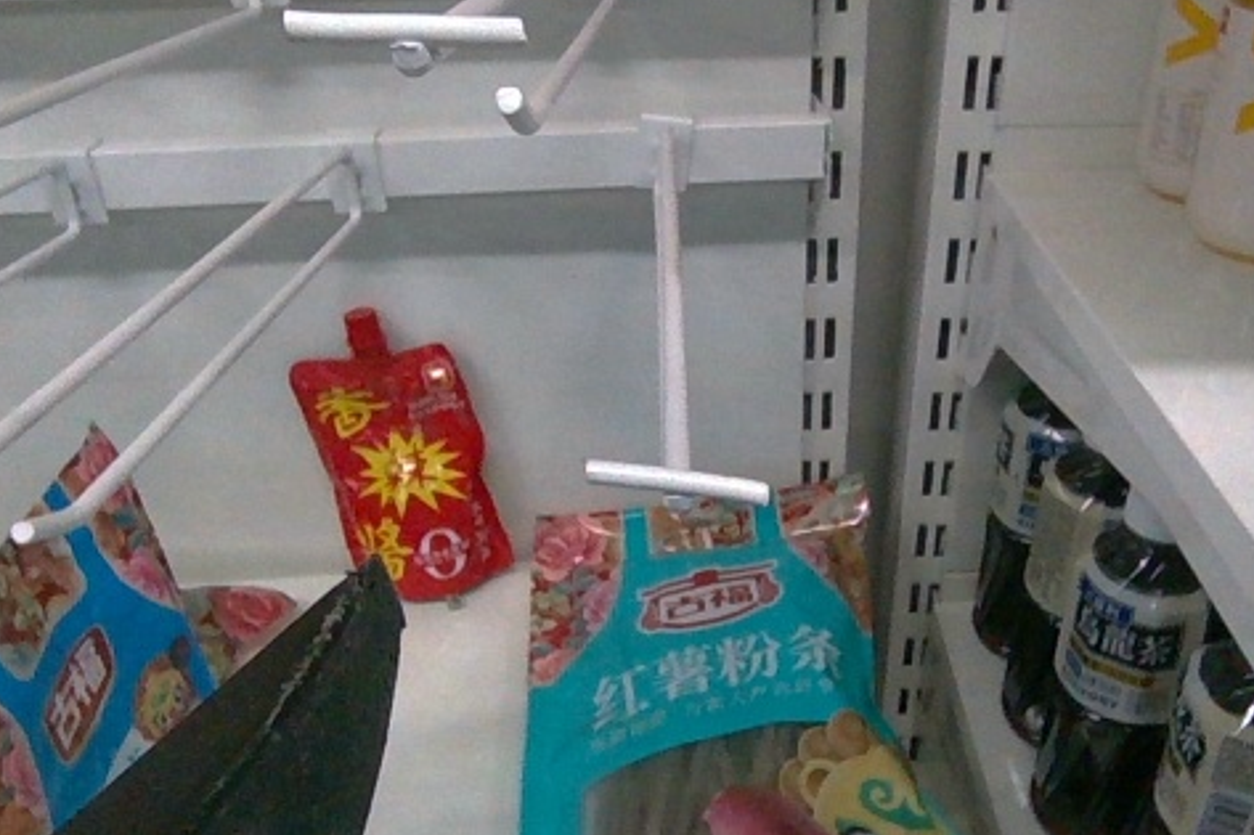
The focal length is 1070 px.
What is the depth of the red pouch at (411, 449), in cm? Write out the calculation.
Physical size ≈ 8.9 cm
Opposite edges: (329, 479), (479, 426)
Size in the image = √((479 - 329)² + (479 - 426)²) = 159 px
Depth = focal length · physical size / size in the image = 1070 · 8.9 / 159 = 59.9 cm
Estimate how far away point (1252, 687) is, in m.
0.391
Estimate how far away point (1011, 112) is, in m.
0.547
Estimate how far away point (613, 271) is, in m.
0.568
